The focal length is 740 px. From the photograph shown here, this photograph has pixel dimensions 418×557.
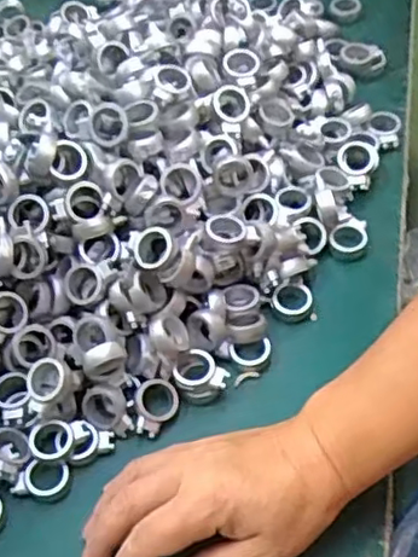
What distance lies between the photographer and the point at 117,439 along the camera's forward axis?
42.7 cm

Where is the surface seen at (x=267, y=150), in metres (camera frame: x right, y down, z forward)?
(0.040, -0.087, 0.528)

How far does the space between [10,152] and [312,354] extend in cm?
22.5

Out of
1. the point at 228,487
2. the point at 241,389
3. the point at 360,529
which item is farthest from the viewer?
the point at 241,389

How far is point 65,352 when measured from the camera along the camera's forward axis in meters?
0.44

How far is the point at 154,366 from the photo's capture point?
0.43 metres

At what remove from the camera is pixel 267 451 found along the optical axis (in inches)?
14.41

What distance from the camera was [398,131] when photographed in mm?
570

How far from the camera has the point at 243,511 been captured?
13.58 inches

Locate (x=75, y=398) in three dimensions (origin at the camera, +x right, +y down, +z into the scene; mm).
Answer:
(-81, 73, 436)

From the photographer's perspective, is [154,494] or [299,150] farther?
[299,150]

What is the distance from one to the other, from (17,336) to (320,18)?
38.0 cm

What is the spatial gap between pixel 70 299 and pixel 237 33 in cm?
23.2

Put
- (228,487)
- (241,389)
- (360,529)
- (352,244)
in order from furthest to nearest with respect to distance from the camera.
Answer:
(352,244) > (241,389) > (360,529) > (228,487)

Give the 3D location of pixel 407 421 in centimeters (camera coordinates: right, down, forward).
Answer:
(9.3, 6.7, 34.4)

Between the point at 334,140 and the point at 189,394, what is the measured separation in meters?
0.23

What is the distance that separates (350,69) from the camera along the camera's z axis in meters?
0.61

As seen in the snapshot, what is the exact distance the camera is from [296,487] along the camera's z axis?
352 mm

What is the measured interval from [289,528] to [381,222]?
248 millimetres

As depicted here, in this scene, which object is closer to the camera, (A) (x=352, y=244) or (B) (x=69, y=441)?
(B) (x=69, y=441)

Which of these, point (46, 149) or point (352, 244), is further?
point (352, 244)

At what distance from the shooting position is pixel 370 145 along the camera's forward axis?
0.56 metres

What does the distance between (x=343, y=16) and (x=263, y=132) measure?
0.19 m
